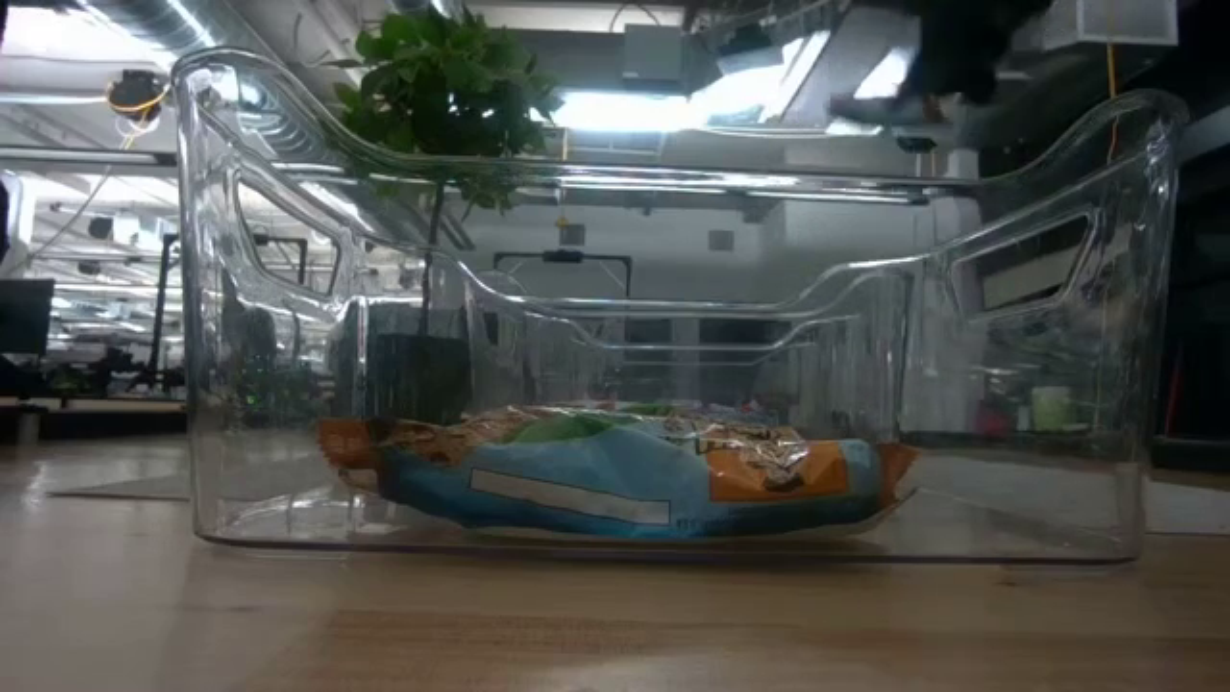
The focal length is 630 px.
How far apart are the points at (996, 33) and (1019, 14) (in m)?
0.020
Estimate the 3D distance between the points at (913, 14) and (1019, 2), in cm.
9.8
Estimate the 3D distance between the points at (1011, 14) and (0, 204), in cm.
73.7
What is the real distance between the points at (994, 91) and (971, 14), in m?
0.103
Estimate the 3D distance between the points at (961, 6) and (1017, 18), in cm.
6.1
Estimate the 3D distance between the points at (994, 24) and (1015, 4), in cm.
2.0
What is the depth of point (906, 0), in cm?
57.0
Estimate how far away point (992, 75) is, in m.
0.574
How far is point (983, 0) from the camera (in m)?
0.453
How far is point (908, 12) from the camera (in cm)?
58.6
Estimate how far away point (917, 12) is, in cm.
58.0
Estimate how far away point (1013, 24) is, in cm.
51.4
